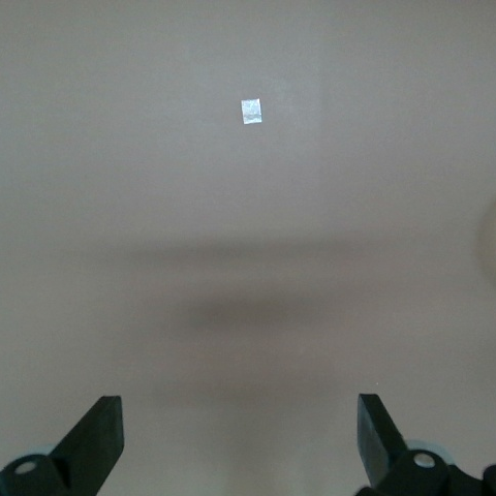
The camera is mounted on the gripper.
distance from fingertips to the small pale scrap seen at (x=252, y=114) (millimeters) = 432
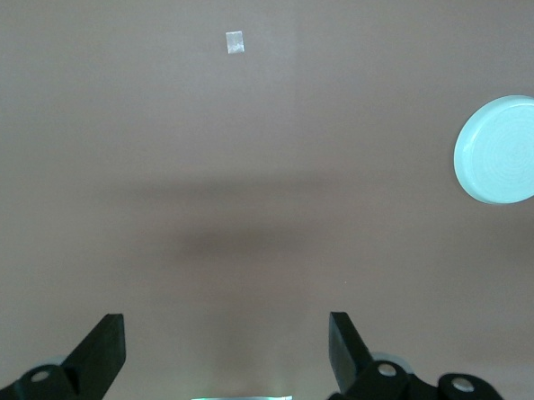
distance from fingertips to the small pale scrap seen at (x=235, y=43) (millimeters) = 448
